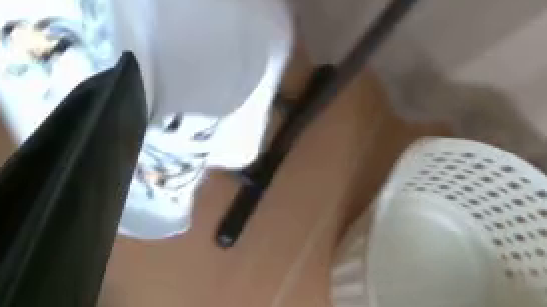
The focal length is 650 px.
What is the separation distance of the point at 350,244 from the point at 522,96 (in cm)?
39.9

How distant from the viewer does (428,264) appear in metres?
1.243

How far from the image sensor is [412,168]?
1.019m

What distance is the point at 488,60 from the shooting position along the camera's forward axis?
3.548 feet

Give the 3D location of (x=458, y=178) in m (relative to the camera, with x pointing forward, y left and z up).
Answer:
(1.135, -0.328, -0.044)

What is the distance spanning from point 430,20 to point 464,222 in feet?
1.377

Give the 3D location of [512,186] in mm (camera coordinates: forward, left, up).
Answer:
(1065, -399, -55)

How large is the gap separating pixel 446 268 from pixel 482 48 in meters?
0.437

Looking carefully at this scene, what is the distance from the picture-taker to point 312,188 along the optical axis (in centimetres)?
127.1

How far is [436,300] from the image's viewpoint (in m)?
1.230

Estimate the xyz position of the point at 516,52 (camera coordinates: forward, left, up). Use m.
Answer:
(1.024, -0.395, 0.164)

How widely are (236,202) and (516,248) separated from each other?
0.519m

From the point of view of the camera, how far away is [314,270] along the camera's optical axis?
1231 mm

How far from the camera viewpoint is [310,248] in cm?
124.2

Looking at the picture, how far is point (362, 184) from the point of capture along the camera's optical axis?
4.261ft

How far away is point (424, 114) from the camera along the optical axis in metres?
1.348

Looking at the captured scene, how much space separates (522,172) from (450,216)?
293 millimetres
